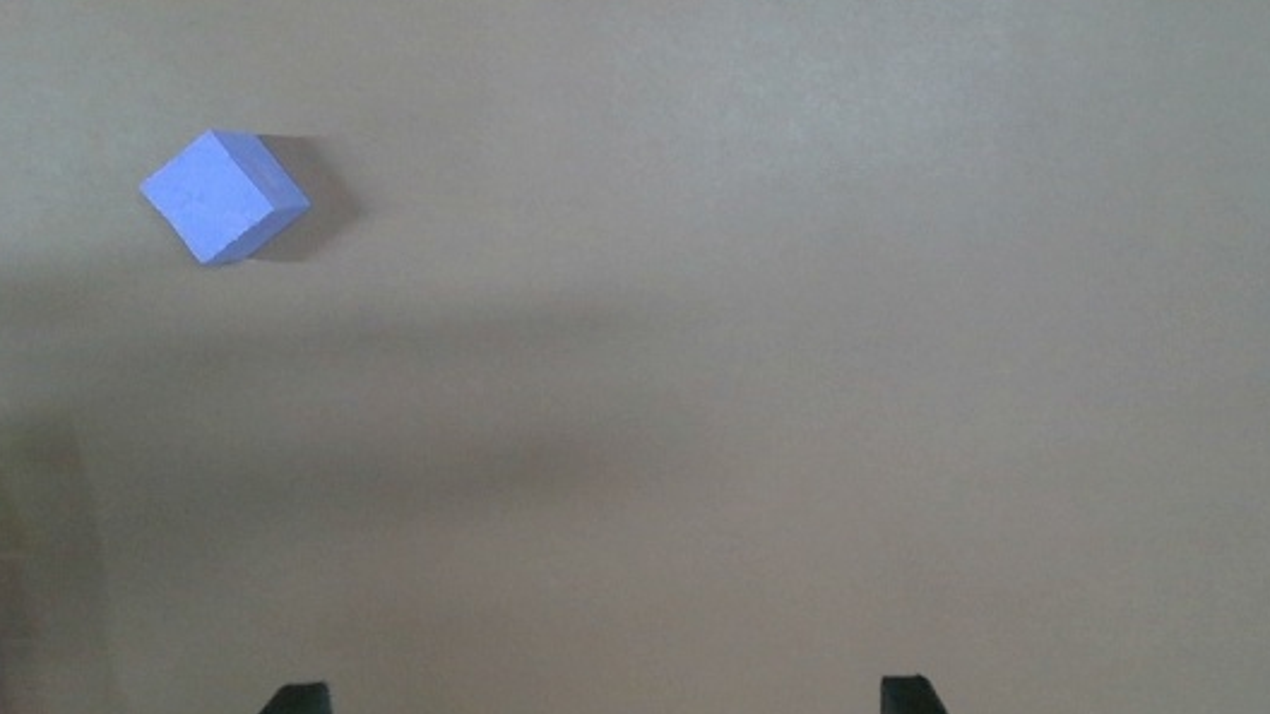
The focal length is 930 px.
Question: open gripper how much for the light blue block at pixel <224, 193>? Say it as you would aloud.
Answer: Seven centimetres

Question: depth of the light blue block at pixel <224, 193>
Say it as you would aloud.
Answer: Fifty-five centimetres

